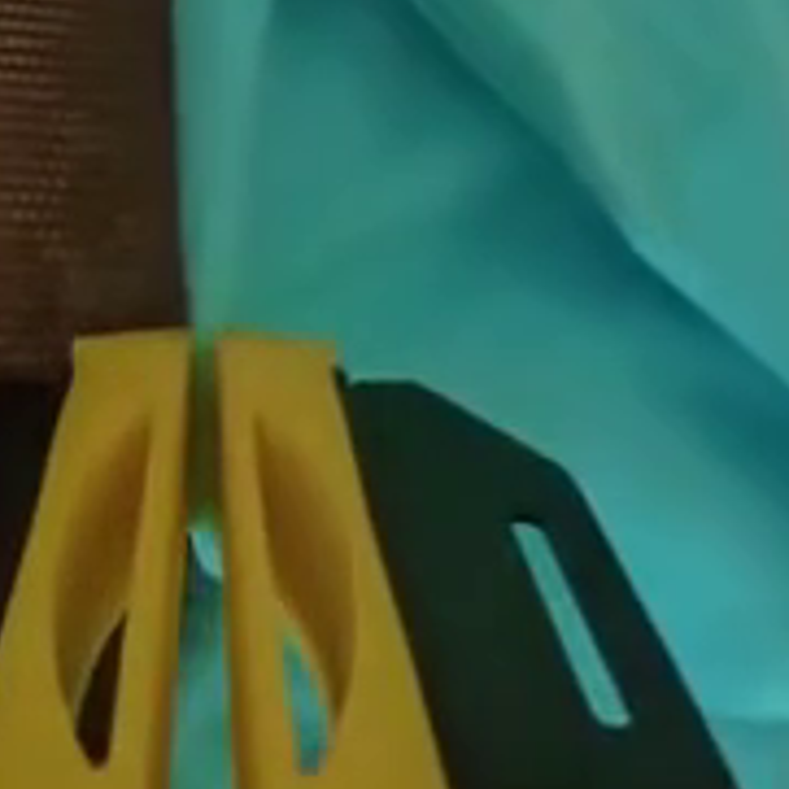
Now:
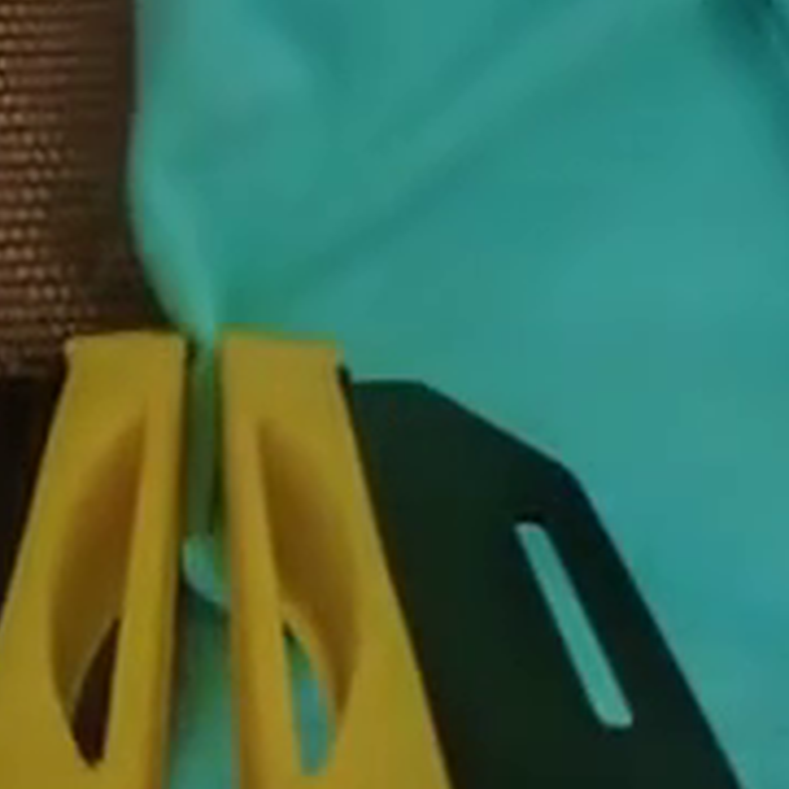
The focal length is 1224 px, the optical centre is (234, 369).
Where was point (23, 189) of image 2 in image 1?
[49, 161]
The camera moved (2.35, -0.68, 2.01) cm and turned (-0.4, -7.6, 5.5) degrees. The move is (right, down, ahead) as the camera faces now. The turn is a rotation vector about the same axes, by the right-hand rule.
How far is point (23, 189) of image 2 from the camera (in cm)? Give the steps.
In image 1: (49, 161)
Lens distortion: small
Corrected for the turn = (49, 161) rotated by (0.4, 7.6, -5.5) degrees = (193, 166)
Shift in x = 193 - 23 = 170 px
Pixels from centre = 193 - 234 = -41 px
Depth = (focal length * move right - pixels from centre * move ahead) / shift = (1224 * 2.35 - (-41) * 2.01) / 170 = (2876.4 - (-82.41)) / 170 = 2958.81 / 170 = 17.4 cm
